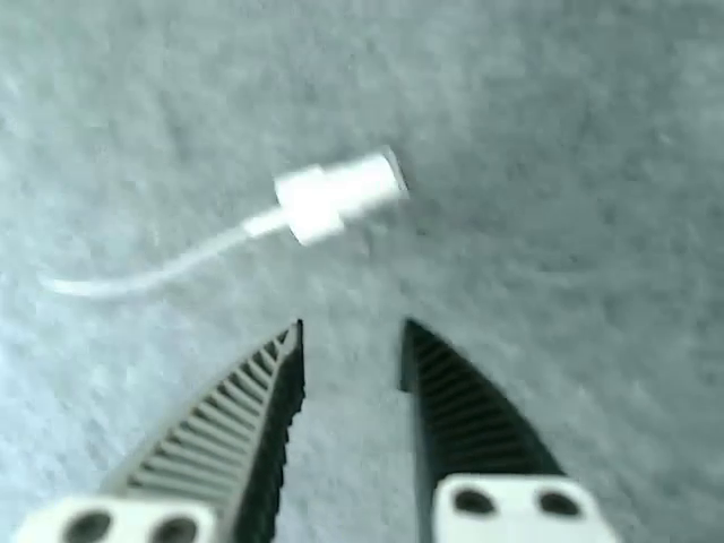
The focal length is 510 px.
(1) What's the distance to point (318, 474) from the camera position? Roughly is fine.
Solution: around 212 millimeters
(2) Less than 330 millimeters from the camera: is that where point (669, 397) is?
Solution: yes
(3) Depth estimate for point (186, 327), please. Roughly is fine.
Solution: around 227 millimeters
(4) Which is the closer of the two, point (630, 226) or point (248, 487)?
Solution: point (248, 487)
